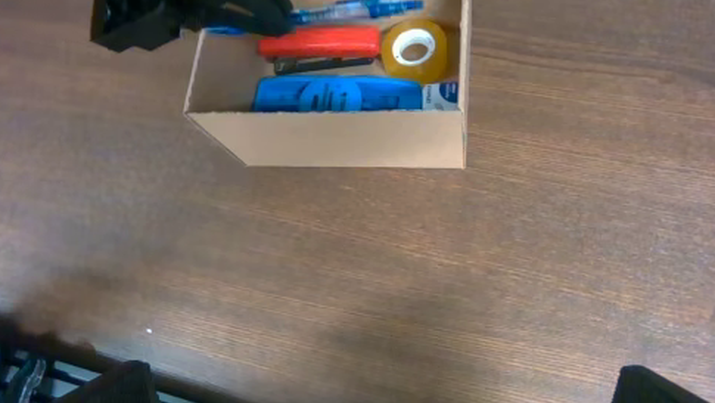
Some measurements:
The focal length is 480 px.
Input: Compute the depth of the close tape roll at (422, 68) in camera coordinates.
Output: 403 millimetres.
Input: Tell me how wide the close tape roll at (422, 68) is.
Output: 55 millimetres.
